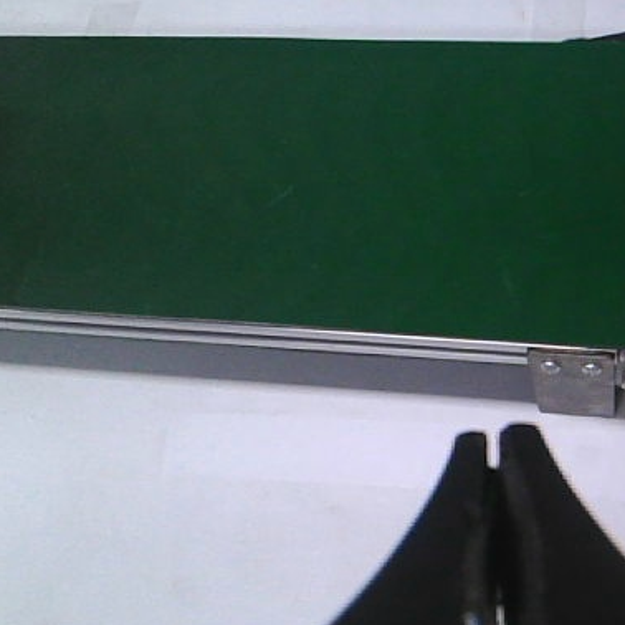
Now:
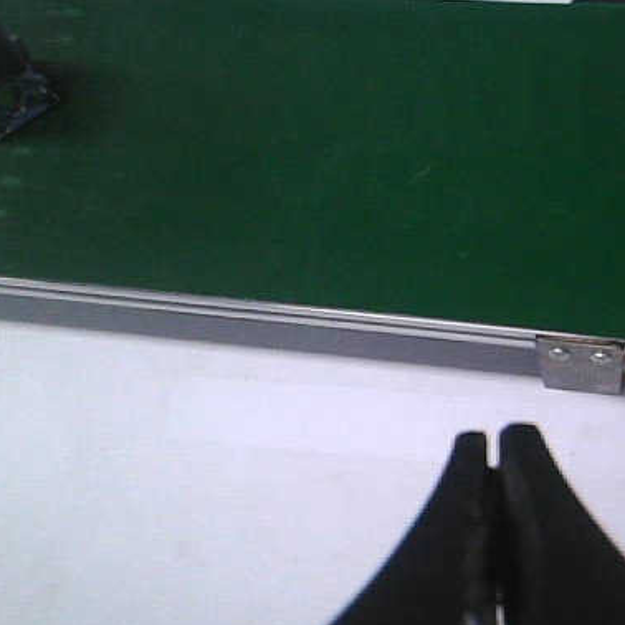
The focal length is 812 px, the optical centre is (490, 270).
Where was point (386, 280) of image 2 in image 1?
[380, 299]
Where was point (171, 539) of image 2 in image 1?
[166, 573]
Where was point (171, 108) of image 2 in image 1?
[174, 146]
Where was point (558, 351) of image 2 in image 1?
[549, 364]
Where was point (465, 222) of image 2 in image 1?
[457, 243]
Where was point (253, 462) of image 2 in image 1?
[250, 493]
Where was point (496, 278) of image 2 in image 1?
[488, 294]
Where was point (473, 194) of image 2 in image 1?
[464, 216]
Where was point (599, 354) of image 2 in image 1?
[590, 365]
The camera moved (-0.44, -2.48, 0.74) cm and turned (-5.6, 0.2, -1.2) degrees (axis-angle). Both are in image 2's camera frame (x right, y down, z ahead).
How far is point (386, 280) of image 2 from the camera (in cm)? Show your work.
Same point in image 1: (380, 299)
Lens distortion: small
Corrected for the turn = (380, 299) rotated by (5.6, -0.2, 1.2) degrees = (377, 217)
Parallax in y = 217 − 280 = -63 px
Pixels from centre = 217 − 270 = -53 px
Depth = (focal length × move down − pixels from centre × move ahead) ÷ parallax = (812 × (-2.48) − (-53) × 0.74) ÷ (-63) = (-2013.76 − (-39.22)) ÷ (-63) = -1974.54 ÷ (-63) = 31.3 cm
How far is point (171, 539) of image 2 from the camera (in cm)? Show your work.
Same point in image 1: (166, 573)
Lens distortion: small
Corrected for the turn = (166, 573) rotated by (5.6, -0.2, 1.2) degrees = (167, 479)
Parallax in y = 479 − 539 = -60 px
Pixels from centre = 479 − 270 = 209 px
Depth = (focal length × move down − pixels from centre × move ahead) ÷ parallax = (812 × (-2.48) − 209 × 0.74) ÷ (-60) = (-2013.76 − 154.66) ÷ (-60) = -2168.42 ÷ (-60) = 36.1 cm
